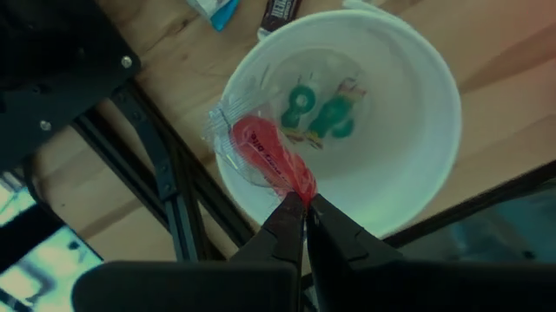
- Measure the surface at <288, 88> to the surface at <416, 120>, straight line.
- About 11.5 cm
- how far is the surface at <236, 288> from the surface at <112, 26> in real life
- About 27.6 cm
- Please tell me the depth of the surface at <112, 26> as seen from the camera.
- About 23.7 cm
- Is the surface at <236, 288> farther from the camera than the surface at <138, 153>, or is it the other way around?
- The surface at <138, 153>
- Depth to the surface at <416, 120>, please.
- About 19.7 cm
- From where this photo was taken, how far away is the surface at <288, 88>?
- About 26.1 cm
